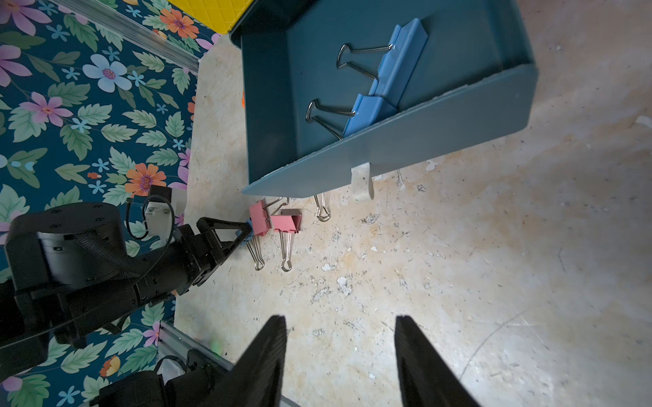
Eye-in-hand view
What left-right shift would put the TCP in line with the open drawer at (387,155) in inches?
Right: 1.2 inches.

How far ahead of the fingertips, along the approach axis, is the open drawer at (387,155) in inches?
About 3.0 inches.

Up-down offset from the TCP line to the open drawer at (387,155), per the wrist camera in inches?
Up: 1.8 inches.

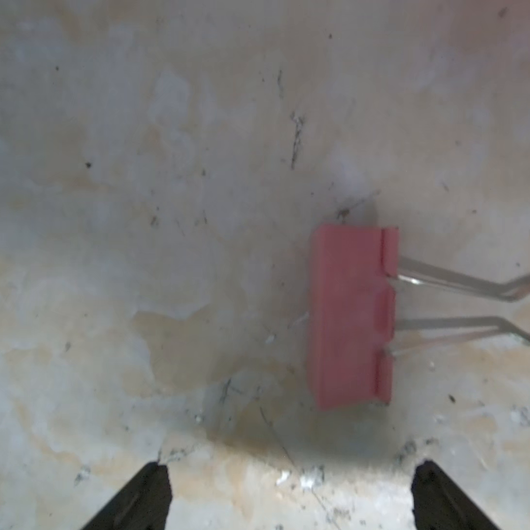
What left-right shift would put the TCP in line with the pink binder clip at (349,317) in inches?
Right: 0.6 inches.

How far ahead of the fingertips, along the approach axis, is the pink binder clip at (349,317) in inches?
About 0.9 inches.

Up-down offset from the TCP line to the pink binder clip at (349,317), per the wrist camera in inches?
Up: 1.5 inches.

